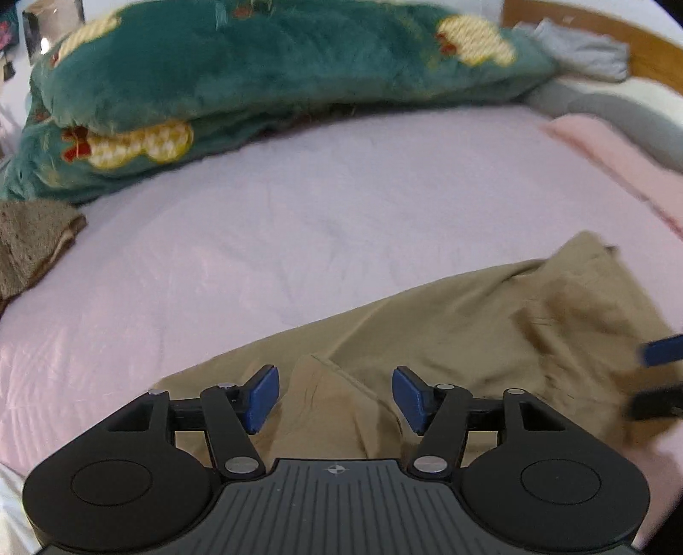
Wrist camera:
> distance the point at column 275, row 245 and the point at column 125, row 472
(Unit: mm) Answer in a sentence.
The point at column 125, row 472 lies at a distance from the point at column 275, row 245 of about 313 mm.
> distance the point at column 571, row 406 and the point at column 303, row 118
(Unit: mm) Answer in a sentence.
The point at column 303, row 118 lies at a distance from the point at column 571, row 406 of about 671 mm.
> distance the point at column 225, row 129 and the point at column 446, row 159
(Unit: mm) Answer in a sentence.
The point at column 446, row 159 lies at a distance from the point at column 225, row 129 of about 397 mm.
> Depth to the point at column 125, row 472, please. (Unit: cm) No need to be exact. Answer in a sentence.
The point at column 125, row 472 sits 5 cm from the camera.
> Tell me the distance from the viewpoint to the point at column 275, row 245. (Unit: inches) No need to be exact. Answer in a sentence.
Seen from the camera, the point at column 275, row 245 lies at a depth of 14 in.
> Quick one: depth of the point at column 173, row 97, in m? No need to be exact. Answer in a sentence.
From the lens, the point at column 173, row 97 is about 0.40 m away.
